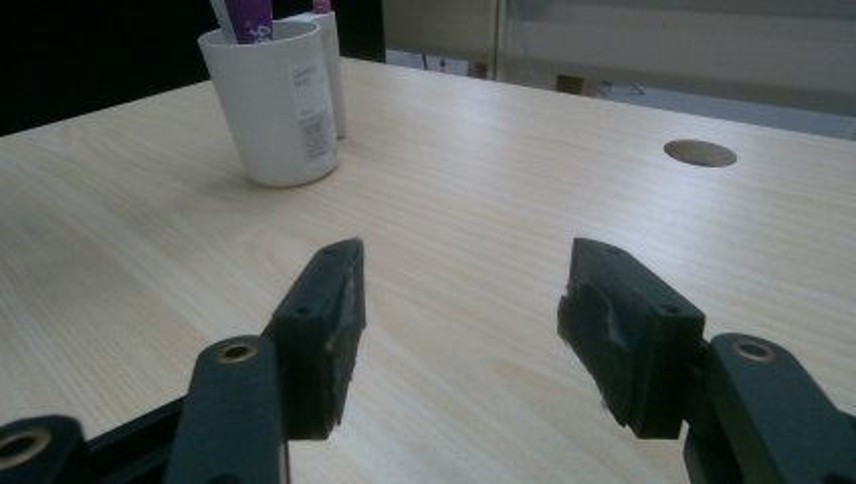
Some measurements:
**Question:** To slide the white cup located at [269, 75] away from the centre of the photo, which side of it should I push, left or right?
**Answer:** right

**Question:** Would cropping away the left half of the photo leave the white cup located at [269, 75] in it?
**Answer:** no

